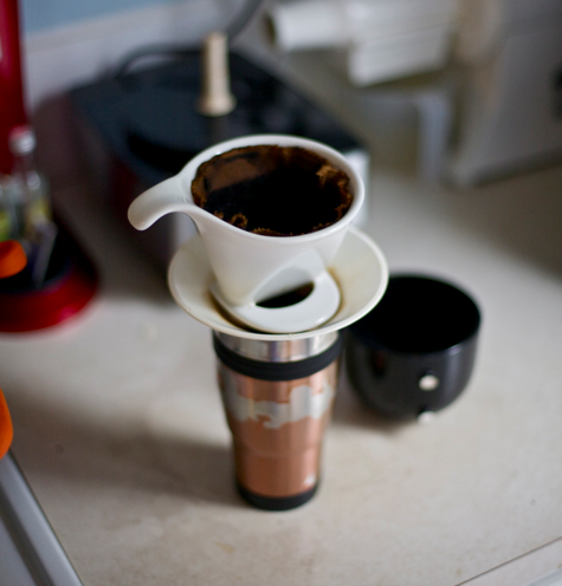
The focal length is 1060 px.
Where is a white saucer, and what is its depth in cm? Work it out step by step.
Location: (346, 272)
Opposite edges: (170, 291), (386, 281)
Size in the image = √((386 − 170)² + (291 − 281)²) = 216 px
Real size ≈ 14.6 cm
Distance from the camera = focal length × real size / size in the image = 1060 × 14.6 / 216 = 71.6 cm
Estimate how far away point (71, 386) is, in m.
0.902
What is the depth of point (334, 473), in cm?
83.4
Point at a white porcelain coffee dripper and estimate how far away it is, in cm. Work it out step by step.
Location: (259, 253)
Opposite edges: (162, 182), (340, 300)
Size in the image = √((340 − 162)² + (300 − 182)²) = 214 px
Real size ≈ 13.5 cm
Distance from the camera = focal length × real size / size in the image = 1060 × 13.5 / 214 = 66.9 cm
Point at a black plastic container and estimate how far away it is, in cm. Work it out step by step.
Location: (413, 347)
Opposite edges: (374, 408), (454, 286)
Size in the image = √((454 − 374)² + (408 − 286)²) = 146 px
Real size ≈ 11.4 cm
Distance from the camera = focal length × real size / size in the image = 1060 × 11.4 / 146 = 82.8 cm
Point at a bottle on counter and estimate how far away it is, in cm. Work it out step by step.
Location: (31, 202)
Opposite edges: (20, 125), (42, 282)
Size in the image = √((42 − 20)² + (282 − 125)²) = 159 px
Real size ≈ 14.9 cm
Distance from the camera = focal length × real size / size in the image = 1060 × 14.9 / 159 = 99.3 cm
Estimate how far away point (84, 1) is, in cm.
105.6
